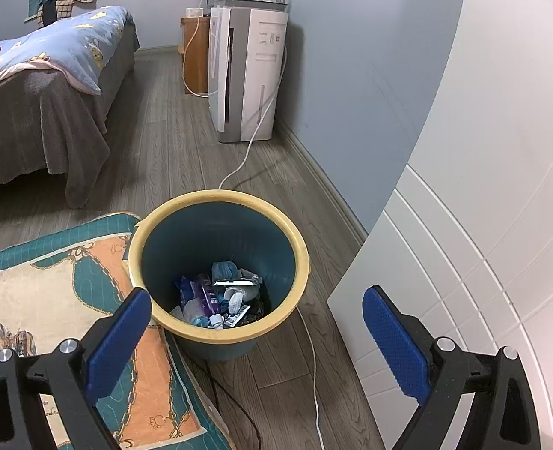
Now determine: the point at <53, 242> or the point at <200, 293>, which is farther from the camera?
The point at <200, 293>
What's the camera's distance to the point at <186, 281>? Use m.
0.484 metres
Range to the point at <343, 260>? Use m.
0.728 metres
